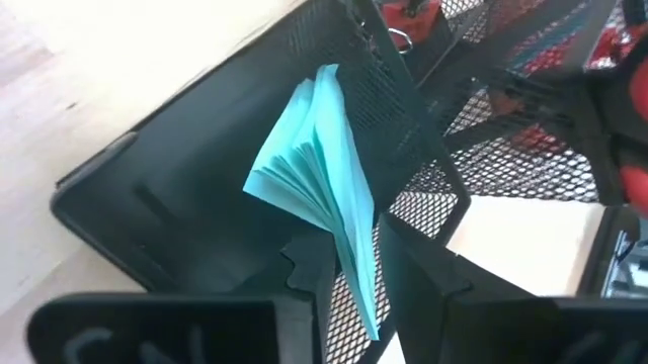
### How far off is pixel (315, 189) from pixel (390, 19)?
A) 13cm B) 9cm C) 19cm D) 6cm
B)

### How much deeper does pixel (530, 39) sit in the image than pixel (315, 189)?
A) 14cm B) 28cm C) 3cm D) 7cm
C)

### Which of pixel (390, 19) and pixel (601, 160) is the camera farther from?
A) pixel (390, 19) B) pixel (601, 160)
A)

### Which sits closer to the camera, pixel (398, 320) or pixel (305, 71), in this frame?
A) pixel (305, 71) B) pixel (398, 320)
B)

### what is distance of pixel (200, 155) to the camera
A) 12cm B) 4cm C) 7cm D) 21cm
A)

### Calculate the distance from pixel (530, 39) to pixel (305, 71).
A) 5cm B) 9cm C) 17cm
B)

